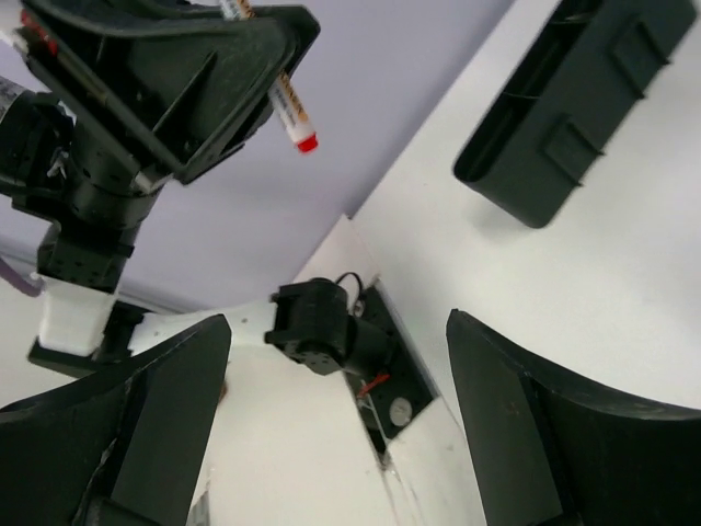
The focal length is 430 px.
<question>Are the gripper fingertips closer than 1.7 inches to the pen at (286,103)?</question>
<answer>nope</answer>
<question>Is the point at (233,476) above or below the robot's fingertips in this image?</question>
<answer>below</answer>
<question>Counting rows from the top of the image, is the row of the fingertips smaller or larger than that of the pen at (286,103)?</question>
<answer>larger</answer>
